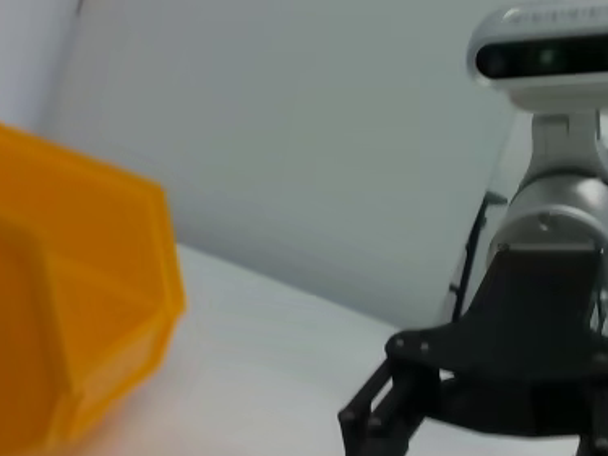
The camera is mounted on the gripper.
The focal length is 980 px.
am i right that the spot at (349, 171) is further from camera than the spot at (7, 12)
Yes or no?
yes
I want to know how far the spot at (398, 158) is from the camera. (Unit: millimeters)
868 mm
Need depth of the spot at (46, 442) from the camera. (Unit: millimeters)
427 mm
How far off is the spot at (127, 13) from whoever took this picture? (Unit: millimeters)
881 mm
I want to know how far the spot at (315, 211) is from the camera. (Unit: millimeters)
889 mm
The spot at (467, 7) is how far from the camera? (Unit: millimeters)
832 mm
